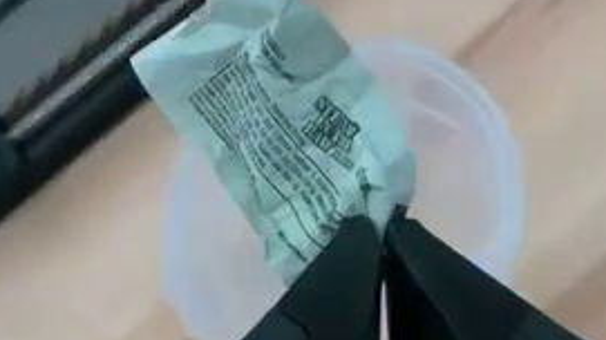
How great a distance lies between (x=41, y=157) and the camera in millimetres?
350

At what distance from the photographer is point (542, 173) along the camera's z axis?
27.7cm

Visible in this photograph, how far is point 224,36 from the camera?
0.384 feet

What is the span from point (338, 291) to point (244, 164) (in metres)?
0.040

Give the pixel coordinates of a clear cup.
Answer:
(464,155)

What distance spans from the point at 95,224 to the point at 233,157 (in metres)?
0.237

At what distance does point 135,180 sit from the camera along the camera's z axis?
341 millimetres

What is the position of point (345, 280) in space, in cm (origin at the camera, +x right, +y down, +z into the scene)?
(0.5, 1.3, 8.4)

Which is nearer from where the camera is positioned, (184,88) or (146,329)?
(184,88)

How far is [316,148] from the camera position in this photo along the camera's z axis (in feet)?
0.381

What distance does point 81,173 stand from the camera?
0.354 meters

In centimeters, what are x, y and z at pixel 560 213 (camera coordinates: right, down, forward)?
(9.6, 1.6, 26.8)

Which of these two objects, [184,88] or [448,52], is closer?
[184,88]

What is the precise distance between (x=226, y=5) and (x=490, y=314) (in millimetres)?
67

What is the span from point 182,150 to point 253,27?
0.229 m

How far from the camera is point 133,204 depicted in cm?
33.6

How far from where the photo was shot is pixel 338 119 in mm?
117

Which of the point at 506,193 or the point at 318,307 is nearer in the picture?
the point at 318,307
